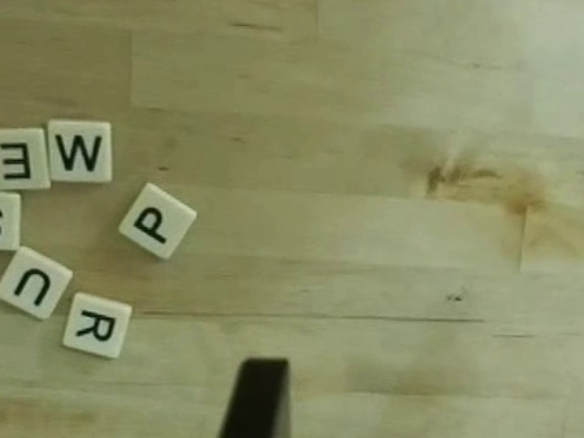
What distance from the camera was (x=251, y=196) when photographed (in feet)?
1.082

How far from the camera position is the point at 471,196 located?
332 mm

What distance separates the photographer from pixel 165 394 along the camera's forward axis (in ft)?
1.132

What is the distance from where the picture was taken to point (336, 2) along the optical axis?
316 mm

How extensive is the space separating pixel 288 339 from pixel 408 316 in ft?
0.136

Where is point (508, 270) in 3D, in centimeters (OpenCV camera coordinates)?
(7.4, 1.8, 33.8)

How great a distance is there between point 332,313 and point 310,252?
2.3 cm

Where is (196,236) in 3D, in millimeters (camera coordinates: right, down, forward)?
(-31, 6, 332)

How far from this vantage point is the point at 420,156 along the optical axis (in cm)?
32.8

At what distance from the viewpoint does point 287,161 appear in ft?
1.074

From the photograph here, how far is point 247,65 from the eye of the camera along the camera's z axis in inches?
12.58

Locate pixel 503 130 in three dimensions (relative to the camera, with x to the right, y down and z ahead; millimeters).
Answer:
(69, -29, 327)

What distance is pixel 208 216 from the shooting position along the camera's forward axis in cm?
33.1

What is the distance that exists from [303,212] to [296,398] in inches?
2.60

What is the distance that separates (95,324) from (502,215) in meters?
0.139

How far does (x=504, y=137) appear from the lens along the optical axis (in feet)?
1.074

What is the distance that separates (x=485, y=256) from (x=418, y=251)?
23mm

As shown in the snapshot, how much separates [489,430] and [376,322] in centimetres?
5.9
